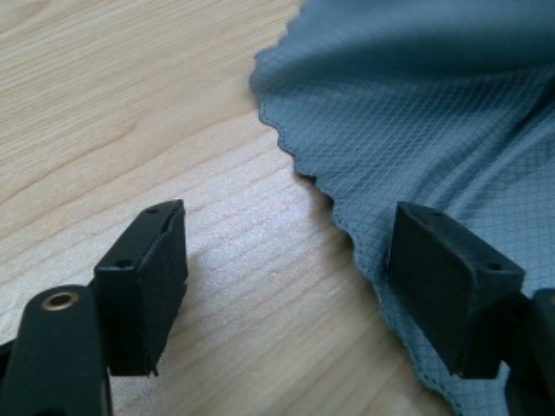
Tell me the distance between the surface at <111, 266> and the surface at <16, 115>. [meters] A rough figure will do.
about 0.11 m
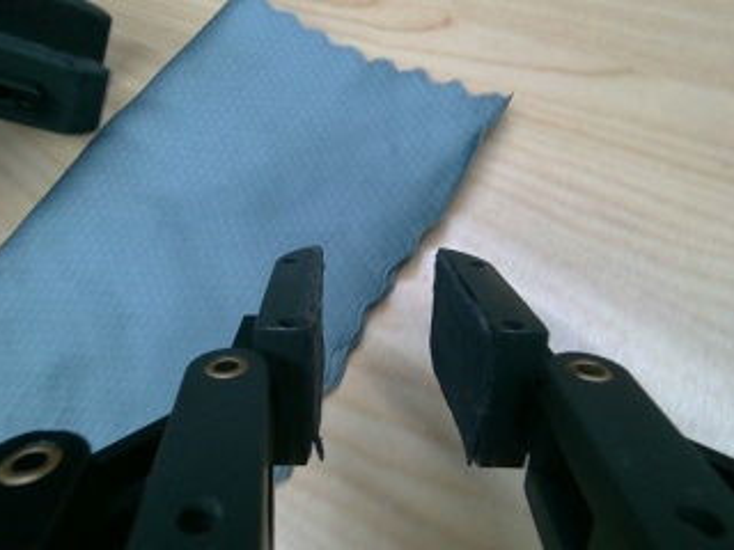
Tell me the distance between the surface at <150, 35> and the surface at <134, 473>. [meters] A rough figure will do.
about 0.21 m
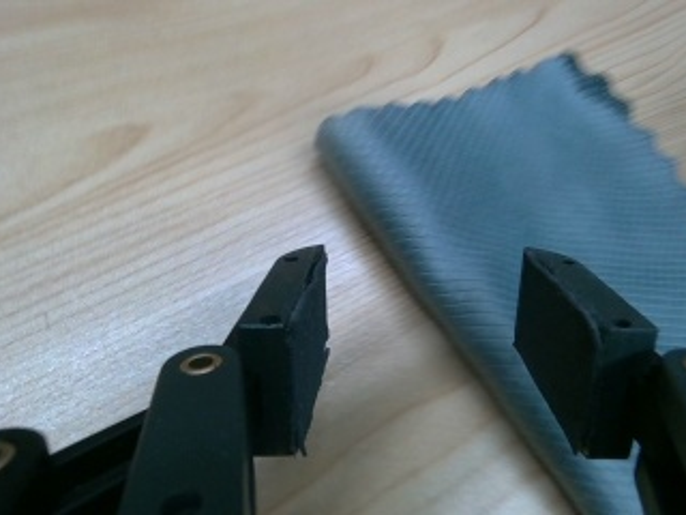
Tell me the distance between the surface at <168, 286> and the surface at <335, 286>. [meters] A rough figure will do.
about 0.04 m
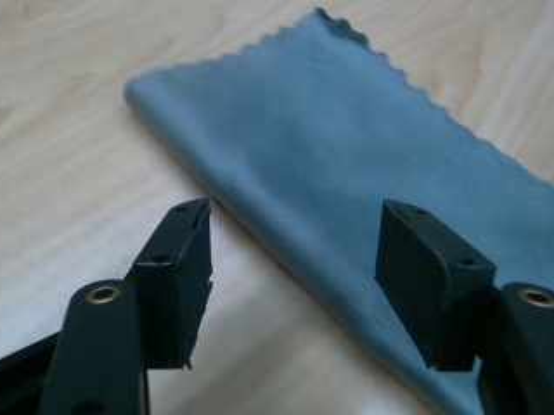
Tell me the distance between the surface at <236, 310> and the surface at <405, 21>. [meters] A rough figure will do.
about 0.20 m
